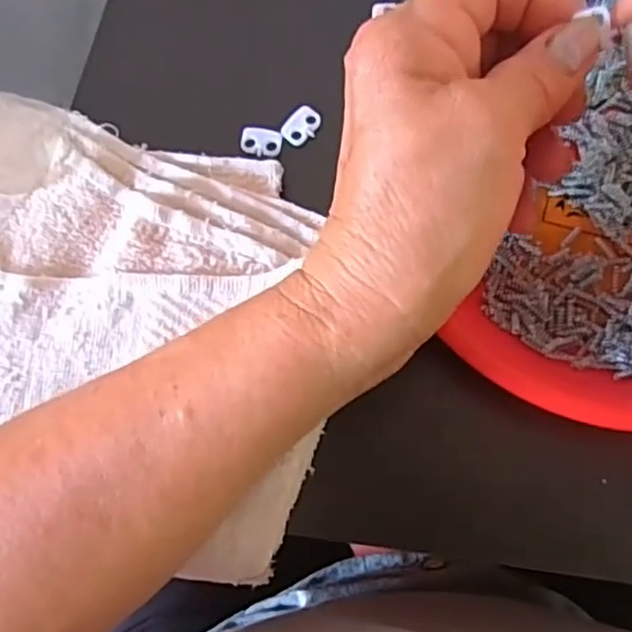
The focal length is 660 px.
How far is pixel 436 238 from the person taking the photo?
188 mm

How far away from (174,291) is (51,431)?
3.13 inches

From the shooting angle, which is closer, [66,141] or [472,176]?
[472,176]

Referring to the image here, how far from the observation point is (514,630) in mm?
322

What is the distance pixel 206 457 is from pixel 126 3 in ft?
0.767

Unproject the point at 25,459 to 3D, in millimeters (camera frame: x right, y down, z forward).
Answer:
(-92, 46, 213)

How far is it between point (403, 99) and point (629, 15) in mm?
84

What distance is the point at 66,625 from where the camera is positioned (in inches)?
8.70

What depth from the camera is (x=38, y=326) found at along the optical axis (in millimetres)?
280

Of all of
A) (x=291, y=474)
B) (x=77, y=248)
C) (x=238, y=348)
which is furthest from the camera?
(x=77, y=248)

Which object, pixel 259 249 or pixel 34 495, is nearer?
pixel 34 495

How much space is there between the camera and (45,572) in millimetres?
209

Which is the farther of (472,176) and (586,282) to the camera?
(586,282)

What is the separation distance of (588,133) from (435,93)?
13.9 cm

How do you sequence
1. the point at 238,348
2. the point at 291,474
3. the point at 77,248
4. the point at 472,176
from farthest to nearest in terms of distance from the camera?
the point at 77,248
the point at 291,474
the point at 238,348
the point at 472,176

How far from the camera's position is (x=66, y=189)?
0.976 feet

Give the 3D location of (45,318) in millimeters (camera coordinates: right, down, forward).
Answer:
(-111, 2, 280)

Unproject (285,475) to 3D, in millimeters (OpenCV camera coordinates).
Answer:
(-12, 64, 260)

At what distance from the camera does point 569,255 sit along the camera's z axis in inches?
11.26

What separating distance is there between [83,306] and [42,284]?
0.020m

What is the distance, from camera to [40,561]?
0.208 metres

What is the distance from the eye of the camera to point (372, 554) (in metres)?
0.450

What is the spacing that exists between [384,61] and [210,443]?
123 mm
